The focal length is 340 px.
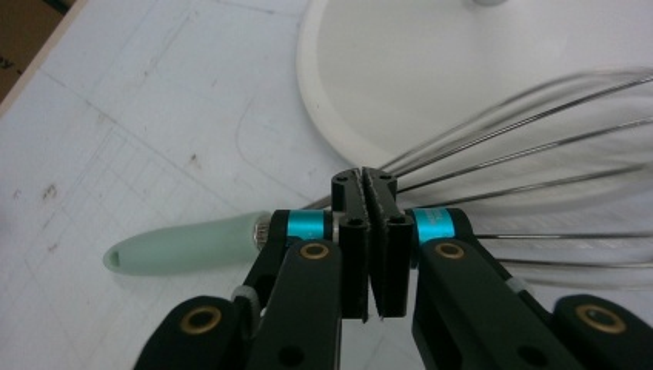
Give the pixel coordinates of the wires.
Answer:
[538, 145]

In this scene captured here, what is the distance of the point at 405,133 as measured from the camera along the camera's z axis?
14.9cm

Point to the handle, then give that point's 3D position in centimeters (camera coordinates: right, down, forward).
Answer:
(185, 245), at (-7.4, 3.2, 17.5)

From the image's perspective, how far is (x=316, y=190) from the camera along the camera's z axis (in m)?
0.171

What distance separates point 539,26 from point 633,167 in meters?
0.069

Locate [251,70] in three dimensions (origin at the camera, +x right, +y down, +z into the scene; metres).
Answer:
(-0.050, -0.076, 0.224)

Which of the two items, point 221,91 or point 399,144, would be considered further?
point 221,91

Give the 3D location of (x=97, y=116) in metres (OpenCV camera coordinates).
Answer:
(-0.197, -0.059, 0.286)

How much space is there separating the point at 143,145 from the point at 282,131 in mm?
120

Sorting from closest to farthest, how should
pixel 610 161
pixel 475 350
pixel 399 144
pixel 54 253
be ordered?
pixel 475 350, pixel 610 161, pixel 399 144, pixel 54 253

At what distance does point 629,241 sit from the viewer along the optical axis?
0.371 ft

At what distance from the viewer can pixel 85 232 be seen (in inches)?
9.40

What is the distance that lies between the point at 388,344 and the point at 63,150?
31.3cm

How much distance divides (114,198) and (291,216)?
20.7 centimetres

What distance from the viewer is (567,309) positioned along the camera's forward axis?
5.4cm

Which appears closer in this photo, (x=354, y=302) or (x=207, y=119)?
(x=354, y=302)

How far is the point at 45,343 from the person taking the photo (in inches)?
8.50

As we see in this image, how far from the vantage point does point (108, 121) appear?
0.277m

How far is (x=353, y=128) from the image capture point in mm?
161
